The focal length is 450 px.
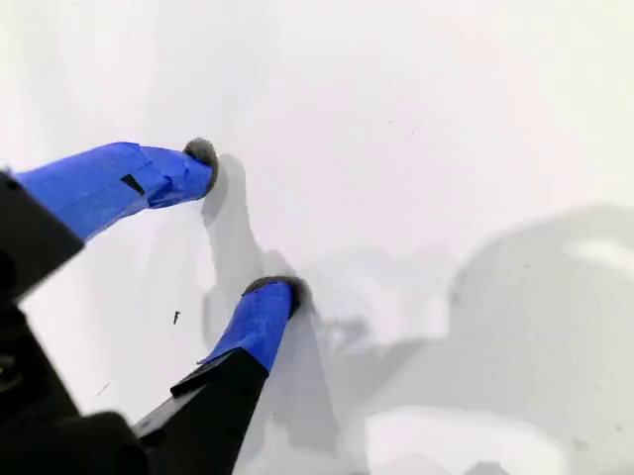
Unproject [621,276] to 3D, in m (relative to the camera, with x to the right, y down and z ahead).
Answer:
(0.075, 0.010, 0.112)

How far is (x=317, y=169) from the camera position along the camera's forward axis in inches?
5.78

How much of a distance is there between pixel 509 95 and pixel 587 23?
2.3 centimetres

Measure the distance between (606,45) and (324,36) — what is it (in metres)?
0.077

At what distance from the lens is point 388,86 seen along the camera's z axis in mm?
132

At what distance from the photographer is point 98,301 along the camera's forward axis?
0.210 metres

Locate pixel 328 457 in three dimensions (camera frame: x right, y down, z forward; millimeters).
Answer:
(3, 80, 163)

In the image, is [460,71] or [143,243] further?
[143,243]

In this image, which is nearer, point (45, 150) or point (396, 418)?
point (396, 418)

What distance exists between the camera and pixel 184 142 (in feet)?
0.568

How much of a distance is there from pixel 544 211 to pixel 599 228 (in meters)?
0.013

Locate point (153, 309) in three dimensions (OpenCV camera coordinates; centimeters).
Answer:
(-7.2, 3.1, 19.3)

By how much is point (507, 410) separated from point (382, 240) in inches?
2.40

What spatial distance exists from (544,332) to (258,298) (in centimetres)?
8.0

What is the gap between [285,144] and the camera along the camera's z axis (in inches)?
5.97

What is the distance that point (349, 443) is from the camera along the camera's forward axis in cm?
15.8

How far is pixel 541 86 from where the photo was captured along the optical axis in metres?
0.113

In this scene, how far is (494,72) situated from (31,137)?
215 mm

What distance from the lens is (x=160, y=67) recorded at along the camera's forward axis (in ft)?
0.575

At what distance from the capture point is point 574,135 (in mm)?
112
